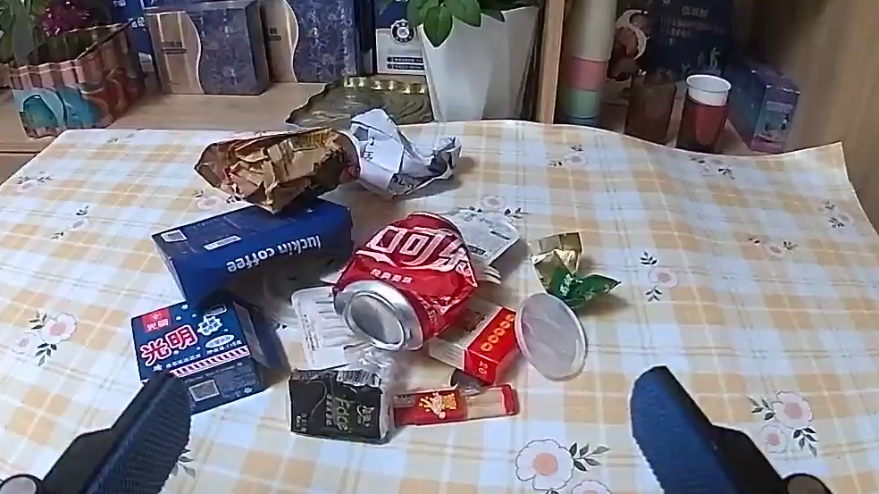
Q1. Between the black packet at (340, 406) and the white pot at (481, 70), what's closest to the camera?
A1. The black packet is the nearer one.

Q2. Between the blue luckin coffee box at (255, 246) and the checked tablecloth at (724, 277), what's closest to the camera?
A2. The blue luckin coffee box is the nearer one.

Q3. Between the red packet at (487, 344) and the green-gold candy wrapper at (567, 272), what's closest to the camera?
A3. The red packet is the nearer one.

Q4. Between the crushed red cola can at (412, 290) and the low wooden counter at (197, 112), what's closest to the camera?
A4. The crushed red cola can is the nearer one.

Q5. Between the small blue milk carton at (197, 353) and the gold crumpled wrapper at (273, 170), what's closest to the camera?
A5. The small blue milk carton is the nearer one.

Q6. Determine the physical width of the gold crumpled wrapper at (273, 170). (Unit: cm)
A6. Approximately 6.2 centimeters.

